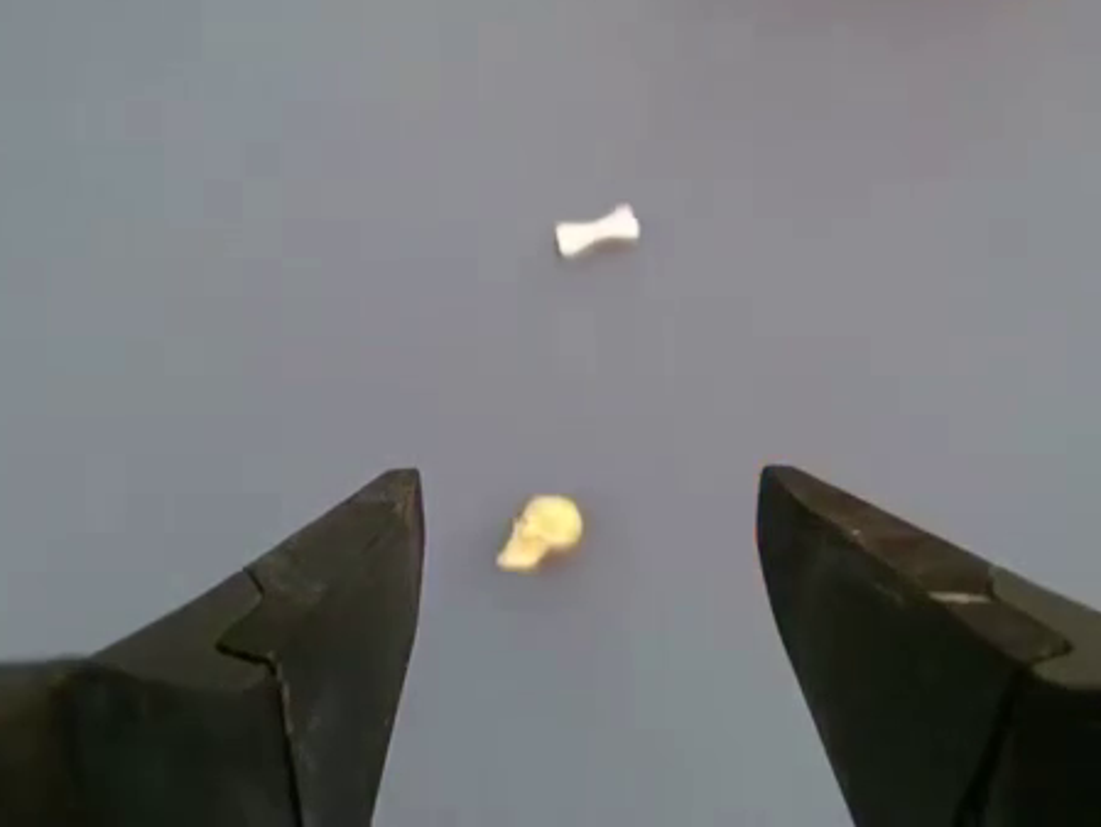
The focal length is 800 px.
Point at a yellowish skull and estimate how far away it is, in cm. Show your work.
Location: (540, 533)
Opposite edges: (499, 552), (577, 510)
Span in pixels = sqrt((577 - 499)^2 + (552 - 510)^2) = 89 px
Physical span ≈ 2.3 cm
Distance from the camera = focal length * physical span / span in pixels = 800 * 2.3 / 89 = 20.7 cm
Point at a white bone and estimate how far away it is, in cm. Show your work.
Location: (597, 236)
Opposite edges: (555, 242), (638, 221)
Span in pixels = sqrt((638 - 555)^2 + (242 - 221)^2) = 86 px
Physical span ≈ 2.6 cm
Distance from the camera = focal length * physical span / span in pixels = 800 * 2.6 / 86 = 24.2 cm
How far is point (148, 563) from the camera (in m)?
0.203
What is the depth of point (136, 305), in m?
0.215
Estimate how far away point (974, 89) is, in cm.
26.7
